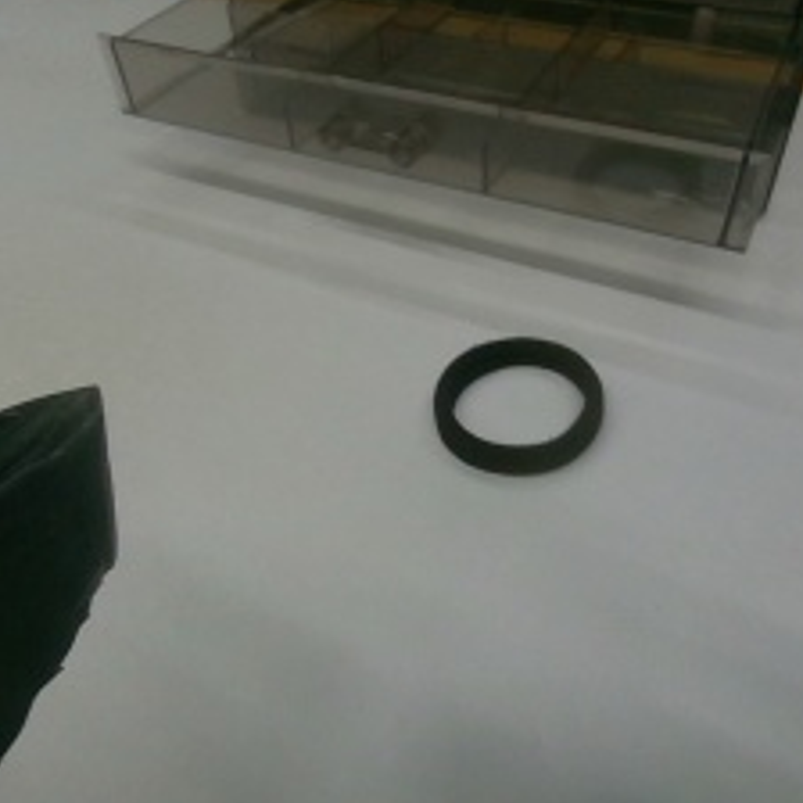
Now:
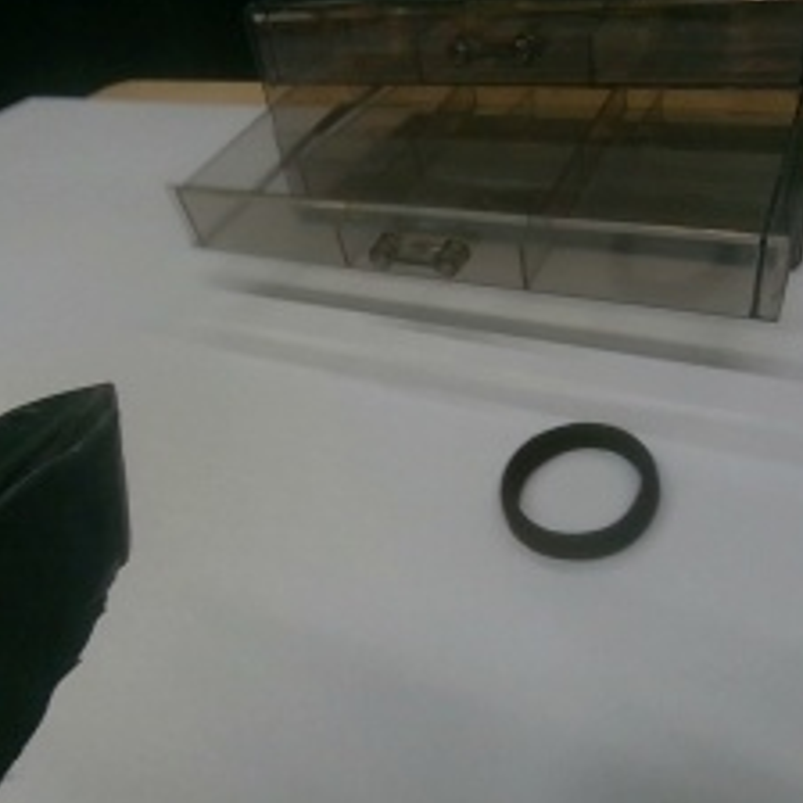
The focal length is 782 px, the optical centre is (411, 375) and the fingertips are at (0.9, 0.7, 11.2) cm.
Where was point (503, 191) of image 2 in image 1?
[470, 100]
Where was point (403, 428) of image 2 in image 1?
[335, 326]
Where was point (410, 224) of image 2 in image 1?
[368, 106]
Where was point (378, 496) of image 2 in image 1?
[300, 391]
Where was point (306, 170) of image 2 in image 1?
[259, 51]
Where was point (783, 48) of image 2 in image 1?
out of view
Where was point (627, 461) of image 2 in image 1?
[571, 382]
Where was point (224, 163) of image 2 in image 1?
[168, 24]
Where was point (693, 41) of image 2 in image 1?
out of view
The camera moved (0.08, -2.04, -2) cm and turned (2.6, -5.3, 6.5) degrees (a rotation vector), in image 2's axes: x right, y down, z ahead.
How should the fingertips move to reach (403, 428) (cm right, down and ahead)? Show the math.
In image 1: (335, 326)
Lens distortion: small
Corrected for the turn = (335, 326) rotated by (-2.6, 5.3, -6.5) degrees = (404, 366)
Disparity in y = 366 - 428 = -62 px
Pixels from centre = 366 - 375 = -9 px
Depth = (focal length * move down - pixels from centre * move ahead) / disparity = (782 * (-2.04) - (-9) * (-2)) / (-62) = (-1595.28 - 18) / (-62) = -1613.28 / (-62) = 26.0 cm
Right of the camera = (x - centre x) * depth / focal length = (403 - 411) * 26.0 / 782 = -0.3 cm
Down from the camera = (y - centre y) * depth / focal length = (428 - 375) * 26.0 / 782 = 1.8 cm
From the fingertips = (right, down, depth) - fingertips = (-0.3, 1.8, 26.0) - (0.9, 0.7, 11.2) = (-1.2, 1.1, 14.8) cm
Between the fingers? no
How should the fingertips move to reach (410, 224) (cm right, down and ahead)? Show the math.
In image 1: (368, 106)
Lens distortion: small
Corrected for the turn = (368, 106) rotated by (-2.6, 5.3, -6.5) degrees = (413, 148)
Disparity in y = 148 - 224 = -76 px
Pixels from centre = 148 - 375 = -227 px
Depth = (focal length * move down - pixels from centre * move ahead) / disparity = (782 * (-2.04) - (-227) * (-2)) / (-76) = (-1595.28 - 454) / (-76) = -2049.28 / (-76) = 27.0 cm
Right of the camera = (x - centre x) * depth / focal length = (410 - 411) * 27.0 / 782 = 0.0 cm
Down from the camera = (y - centre y) * depth / focal length = (224 - 375) * 27.0 / 782 = -5.2 cm
From the fingertips = (right, down, depth) - fingertips = (0.0, -5.2, 27.0) - (0.9, 0.7, 11.2) = (-0.9, -5.9, 15.8) cm
Between the fingers? no
